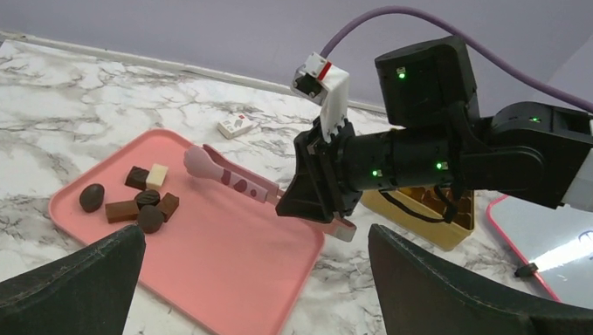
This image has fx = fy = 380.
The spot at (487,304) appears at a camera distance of 7.4 cm.
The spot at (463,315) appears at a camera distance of 7.8 cm.
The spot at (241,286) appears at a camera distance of 44.4 cm.
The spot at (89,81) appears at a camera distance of 59.5 cm.
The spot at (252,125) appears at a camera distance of 66.5 cm.
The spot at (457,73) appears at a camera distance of 30.3 cm.
